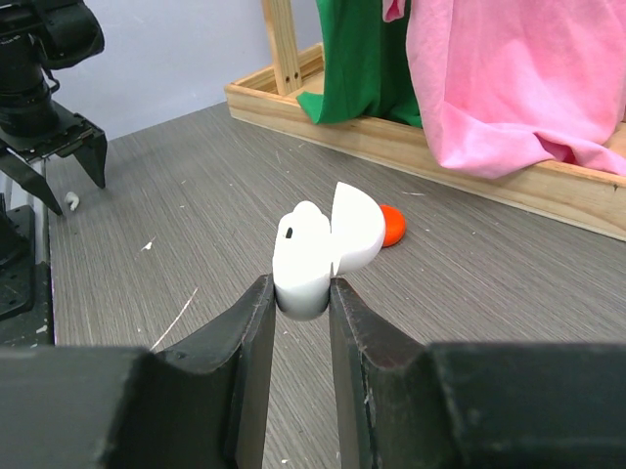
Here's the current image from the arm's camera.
The white charging case @ (313, 259) and the spot at pixel (340, 66) are 0.327 meters apart.
Checking the earbud @ (71, 202) against the spot at pixel (18, 141), the farther from the camera turns out to be the earbud @ (71, 202).
In camera coordinates, the spot at pixel (255, 28) has a depth of 0.693 meters.
Between the white charging case @ (313, 259) and the spot at pixel (154, 49), the one more in the foreground is the white charging case @ (313, 259).
The estimated distance from the earbud @ (71, 202) to the spot at pixel (109, 47) is 0.278 meters.
The distance of the spot at pixel (255, 28) from the spot at pixel (512, 224) is about 0.572 meters.
Depth comparison of the spot at pixel (103, 18) and the spot at pixel (512, 224): the farther is the spot at pixel (103, 18).
